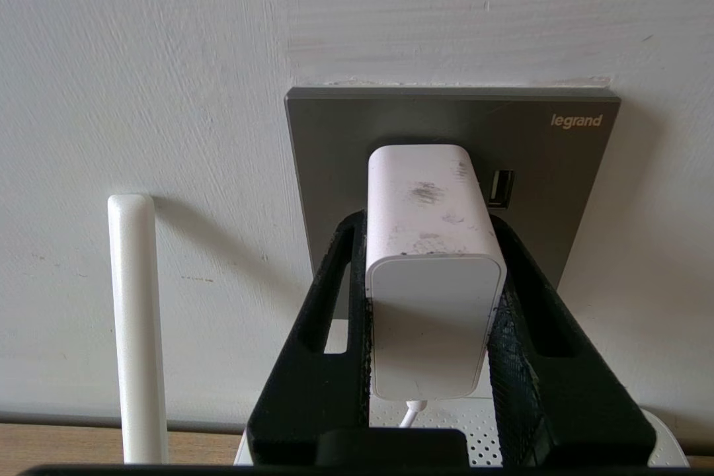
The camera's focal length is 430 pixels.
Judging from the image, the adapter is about 7.0 cm long.
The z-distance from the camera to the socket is 11.7 cm.
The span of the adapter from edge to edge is 3.0 cm.
